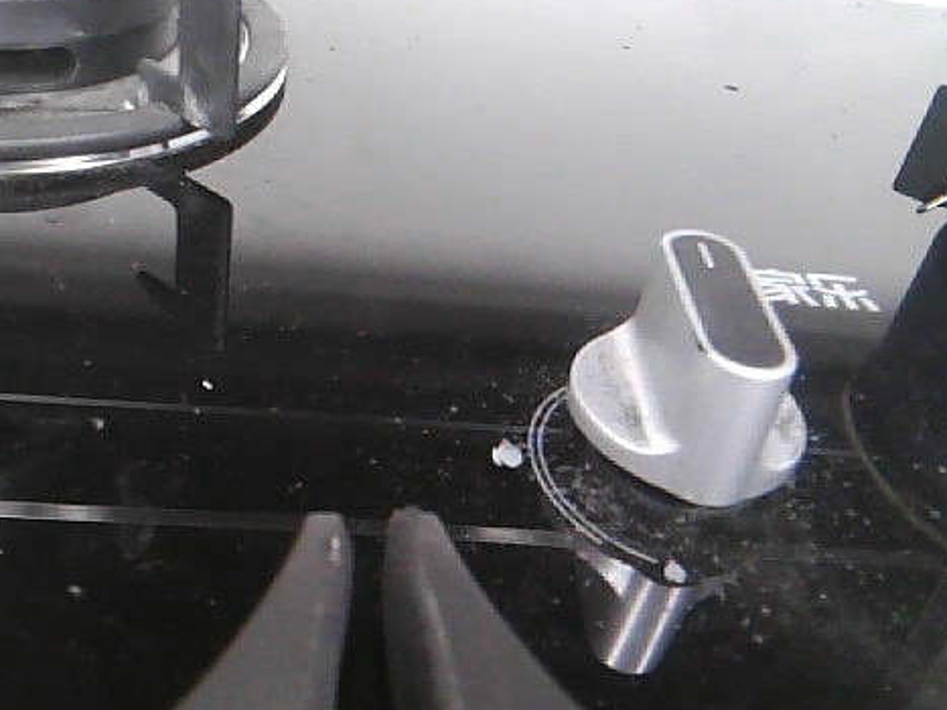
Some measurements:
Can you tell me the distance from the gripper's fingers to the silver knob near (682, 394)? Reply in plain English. From the end effector fingertips to the silver knob near (682, 394) it is 0.076 metres.
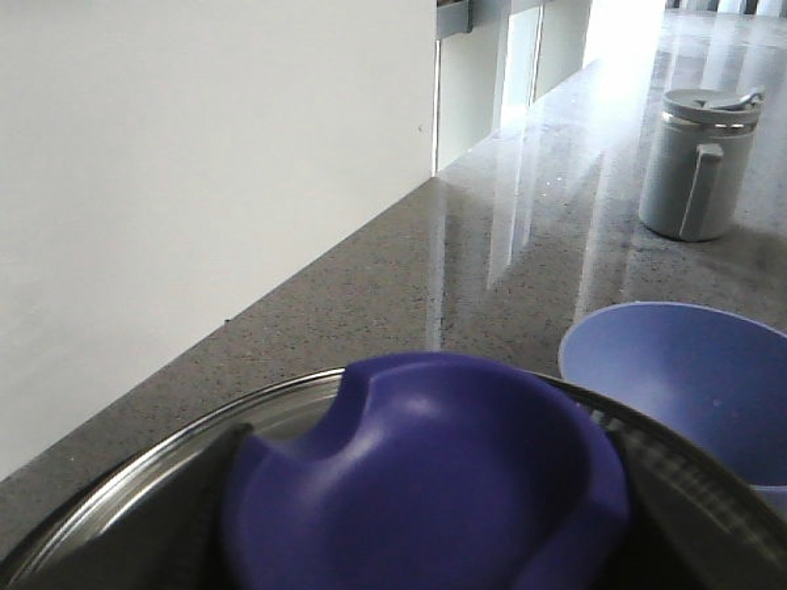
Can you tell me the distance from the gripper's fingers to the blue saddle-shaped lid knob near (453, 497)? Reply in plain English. From the end effector fingertips to the blue saddle-shaped lid knob near (453, 497) it is 0.019 metres.
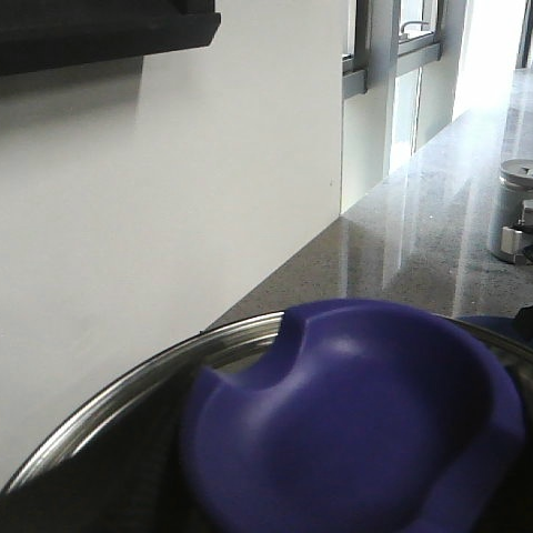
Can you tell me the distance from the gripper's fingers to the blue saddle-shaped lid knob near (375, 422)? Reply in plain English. From the end effector fingertips to the blue saddle-shaped lid knob near (375, 422) it is 0.020 metres.
